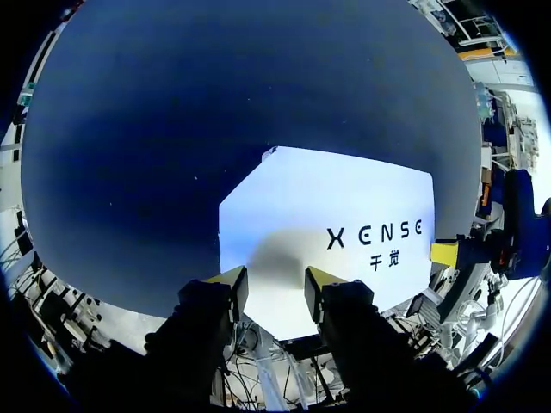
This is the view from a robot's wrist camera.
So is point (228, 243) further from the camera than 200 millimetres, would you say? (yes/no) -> no
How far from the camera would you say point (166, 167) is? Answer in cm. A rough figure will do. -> Around 14 centimetres.
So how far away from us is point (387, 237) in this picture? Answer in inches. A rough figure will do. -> I'd estimate 6 inches.
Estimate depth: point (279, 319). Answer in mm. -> About 118 millimetres.
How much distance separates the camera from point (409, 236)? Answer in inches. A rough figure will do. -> 6 inches from the camera.
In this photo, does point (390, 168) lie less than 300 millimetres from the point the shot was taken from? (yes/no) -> yes
